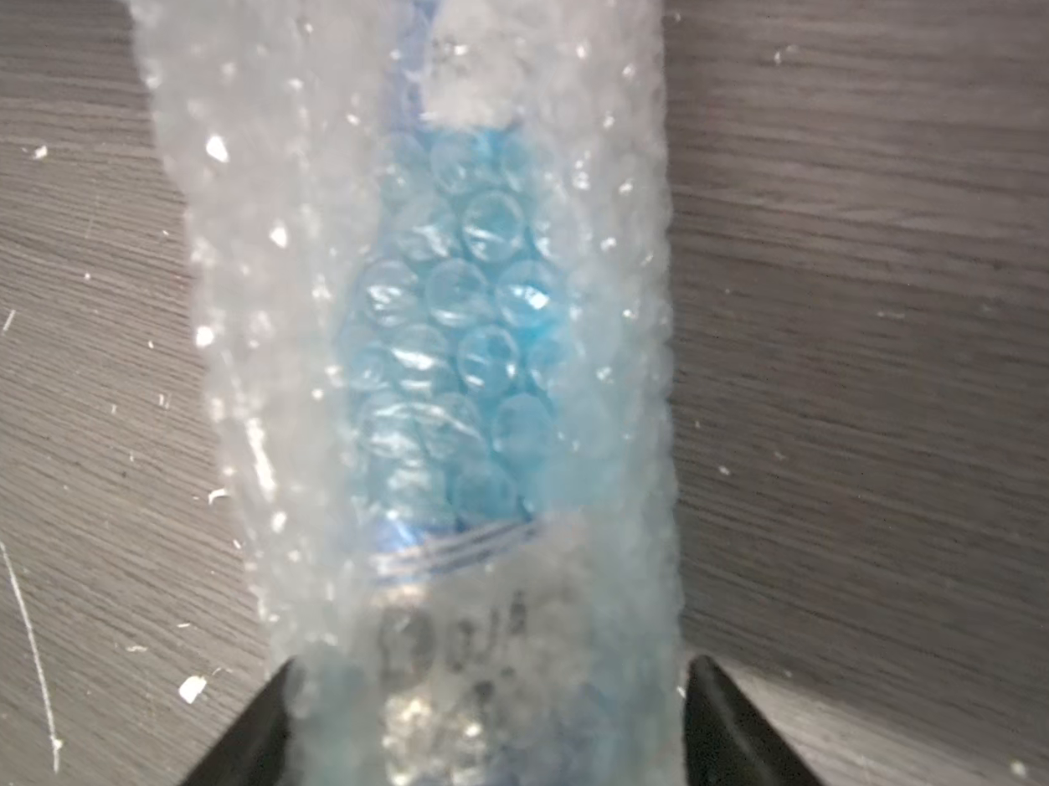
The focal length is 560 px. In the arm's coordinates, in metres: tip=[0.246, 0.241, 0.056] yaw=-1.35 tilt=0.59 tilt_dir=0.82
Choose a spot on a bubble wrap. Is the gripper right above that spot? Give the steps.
Bubble wrap: pixel (396, 17)
Spot straight below the gripper: (583, 588)
Error right in the image ≈ -0.016 m
Error up in the image ≈ 0.102 m
Image right, in the arm's axes = (cos(yaw), sin(yaw)) = (cos(-1.35), sin(-1.35)) = (0.219, -0.976)
Image up, in the arm's axes = (-sin(yaw), cos(yaw)) = (0.976, 0.219)
Move = error right · image right + error up · image up = -0.016 · (0.219, -0.976) + 0.102 · (0.976, 0.219) = (0.096, 0.038) m
New position = tip + move = (0.246, 0.241) + (0.096, 0.038) = (0.342, 0.279) m
Length of the move = √(0.096² + 0.038²) = 0.103 m
Lined up (within 0.02 m)? 0.103 ≥ 0.02, so no
